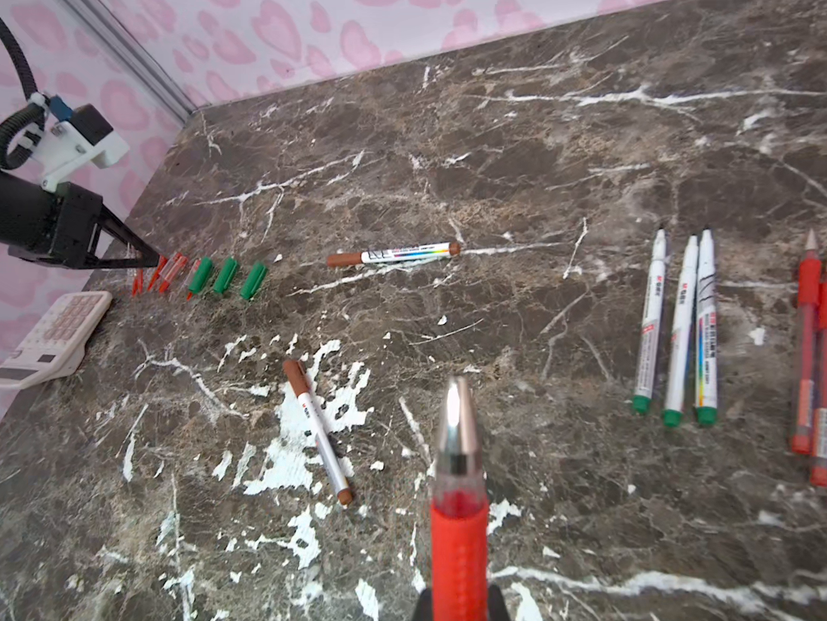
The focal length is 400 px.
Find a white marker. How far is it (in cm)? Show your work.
Pixel: (683, 307)
Opposite edges: (671, 426), (692, 235)
Apparent span = √((692 − 671)² + (426 − 235)²) = 192 px
Physical span ≈ 12.8 cm
Depth = focal length × physical span ÷ apparent span = 400 × 12.8 ÷ 192 = 26.7 cm
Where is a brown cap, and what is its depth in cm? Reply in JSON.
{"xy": [293, 367], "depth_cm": 36.2}
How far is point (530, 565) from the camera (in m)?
0.243
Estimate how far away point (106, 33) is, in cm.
63.3
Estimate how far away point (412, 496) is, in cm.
28.6
